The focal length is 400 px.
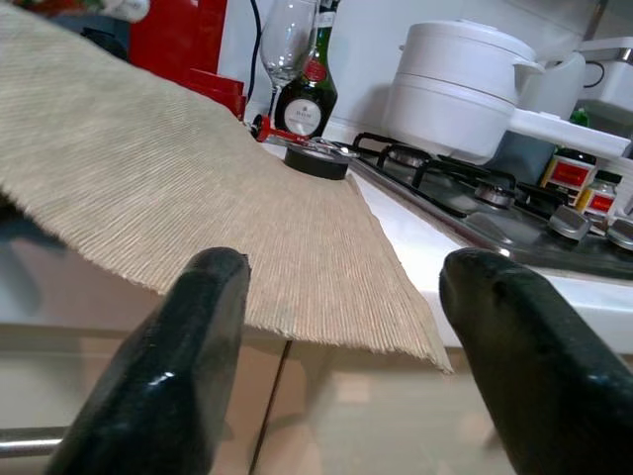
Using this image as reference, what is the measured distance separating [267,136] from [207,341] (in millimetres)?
518

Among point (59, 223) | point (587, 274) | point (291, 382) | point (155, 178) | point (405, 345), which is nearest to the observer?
point (59, 223)

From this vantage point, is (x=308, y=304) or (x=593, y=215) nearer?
(x=308, y=304)

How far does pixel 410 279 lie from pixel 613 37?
1.001 meters

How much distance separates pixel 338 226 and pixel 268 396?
4.59 inches

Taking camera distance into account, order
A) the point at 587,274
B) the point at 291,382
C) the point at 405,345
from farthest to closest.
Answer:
the point at 587,274, the point at 291,382, the point at 405,345

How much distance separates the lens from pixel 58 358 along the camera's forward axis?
177 mm

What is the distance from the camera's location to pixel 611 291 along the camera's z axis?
0.301m

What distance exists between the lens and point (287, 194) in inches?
11.93

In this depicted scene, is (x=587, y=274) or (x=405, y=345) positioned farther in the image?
(x=587, y=274)

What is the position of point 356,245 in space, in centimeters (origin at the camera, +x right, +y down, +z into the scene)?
(2.6, 0.8, 24.8)

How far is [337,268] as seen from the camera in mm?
209

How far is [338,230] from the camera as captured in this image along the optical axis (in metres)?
0.267

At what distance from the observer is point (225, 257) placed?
0.091 m

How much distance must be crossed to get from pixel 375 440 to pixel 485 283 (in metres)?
0.230

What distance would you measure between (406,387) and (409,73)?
1.592 feet

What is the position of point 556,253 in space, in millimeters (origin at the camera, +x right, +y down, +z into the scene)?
(192, 17, 315)

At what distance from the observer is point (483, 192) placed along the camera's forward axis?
48.5cm

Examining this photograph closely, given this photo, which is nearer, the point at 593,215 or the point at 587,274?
the point at 587,274

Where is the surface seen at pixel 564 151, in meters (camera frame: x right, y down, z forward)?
(0.439, -0.142, 0.699)

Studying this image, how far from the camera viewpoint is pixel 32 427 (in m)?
0.187

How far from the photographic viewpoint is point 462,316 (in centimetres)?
9.3

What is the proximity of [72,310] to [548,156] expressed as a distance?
0.777 m
